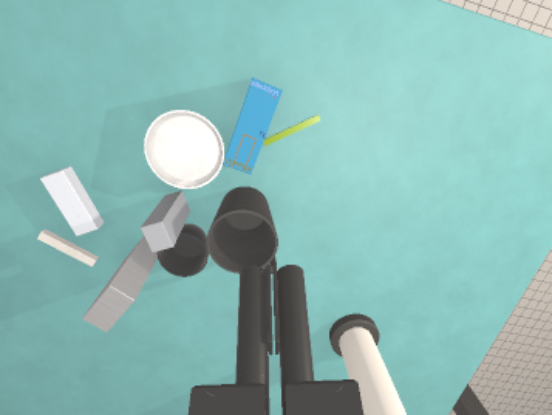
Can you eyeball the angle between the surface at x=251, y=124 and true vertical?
90 degrees

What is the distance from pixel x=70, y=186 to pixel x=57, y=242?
4.1in

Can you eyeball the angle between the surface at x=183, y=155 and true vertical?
90 degrees

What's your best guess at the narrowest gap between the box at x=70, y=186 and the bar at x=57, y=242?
1.3in

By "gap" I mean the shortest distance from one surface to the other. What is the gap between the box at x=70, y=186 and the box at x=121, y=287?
2.2in

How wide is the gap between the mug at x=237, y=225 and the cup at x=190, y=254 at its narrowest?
1.1in

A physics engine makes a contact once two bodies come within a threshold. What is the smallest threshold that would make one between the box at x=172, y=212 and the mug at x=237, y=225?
1.5in

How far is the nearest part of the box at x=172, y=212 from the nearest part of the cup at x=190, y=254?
0.4in

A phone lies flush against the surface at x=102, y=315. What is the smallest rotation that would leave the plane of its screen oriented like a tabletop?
0 degrees

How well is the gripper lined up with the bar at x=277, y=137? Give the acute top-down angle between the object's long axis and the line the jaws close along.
23 degrees

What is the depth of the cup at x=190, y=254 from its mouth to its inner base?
1.8in

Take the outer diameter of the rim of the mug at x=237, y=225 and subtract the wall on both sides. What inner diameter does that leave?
3.2in

